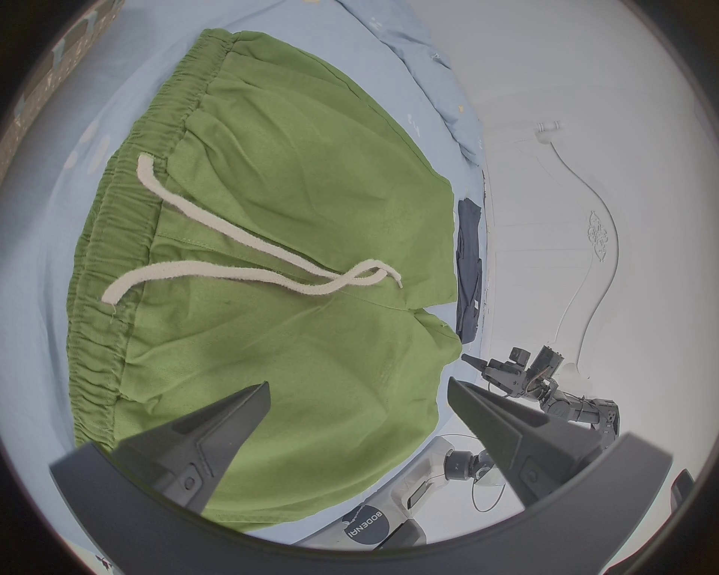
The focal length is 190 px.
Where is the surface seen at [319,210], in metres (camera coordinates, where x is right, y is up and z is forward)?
(-0.030, 0.058, 0.137)

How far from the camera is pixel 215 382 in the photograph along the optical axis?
82 millimetres

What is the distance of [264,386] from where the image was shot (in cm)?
8.2

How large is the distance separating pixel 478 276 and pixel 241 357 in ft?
2.135

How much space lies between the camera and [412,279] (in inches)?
9.51

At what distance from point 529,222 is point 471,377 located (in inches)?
29.59

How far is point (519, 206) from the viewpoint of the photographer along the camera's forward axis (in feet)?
2.439

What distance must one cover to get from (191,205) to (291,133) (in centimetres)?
7.2

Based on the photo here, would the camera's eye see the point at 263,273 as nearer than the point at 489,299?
Yes

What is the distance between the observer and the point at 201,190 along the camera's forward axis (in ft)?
0.243

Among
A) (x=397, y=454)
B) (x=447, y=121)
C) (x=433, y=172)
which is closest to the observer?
(x=397, y=454)

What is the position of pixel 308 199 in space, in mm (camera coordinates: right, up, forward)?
(-35, 61, 125)

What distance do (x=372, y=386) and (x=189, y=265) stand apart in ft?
0.560

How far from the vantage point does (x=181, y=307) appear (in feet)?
0.239

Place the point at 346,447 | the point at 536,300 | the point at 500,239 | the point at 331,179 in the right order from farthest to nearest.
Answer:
the point at 500,239
the point at 536,300
the point at 346,447
the point at 331,179

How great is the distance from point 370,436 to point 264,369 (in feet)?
0.595

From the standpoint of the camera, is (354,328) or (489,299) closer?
(354,328)

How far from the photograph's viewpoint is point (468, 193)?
1.872ft

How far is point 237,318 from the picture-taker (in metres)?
0.092

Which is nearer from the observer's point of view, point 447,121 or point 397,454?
point 397,454

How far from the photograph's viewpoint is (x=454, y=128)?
18.61 inches

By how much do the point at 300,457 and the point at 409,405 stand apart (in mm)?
213

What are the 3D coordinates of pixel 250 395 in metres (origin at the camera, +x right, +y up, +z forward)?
(-0.046, -0.045, 0.069)
